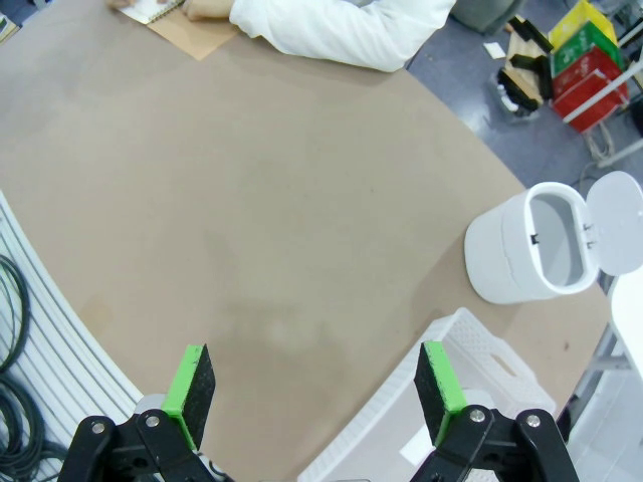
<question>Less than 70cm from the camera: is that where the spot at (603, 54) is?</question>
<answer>Nope</answer>
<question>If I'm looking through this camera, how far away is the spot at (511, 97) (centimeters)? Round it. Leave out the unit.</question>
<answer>159</answer>
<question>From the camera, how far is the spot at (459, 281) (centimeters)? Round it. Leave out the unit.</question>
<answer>47</answer>
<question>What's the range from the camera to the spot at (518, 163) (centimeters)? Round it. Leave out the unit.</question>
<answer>163</answer>
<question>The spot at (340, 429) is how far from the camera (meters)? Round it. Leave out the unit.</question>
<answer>0.41</answer>
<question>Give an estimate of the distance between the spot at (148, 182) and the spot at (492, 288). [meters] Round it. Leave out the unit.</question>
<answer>0.46</answer>
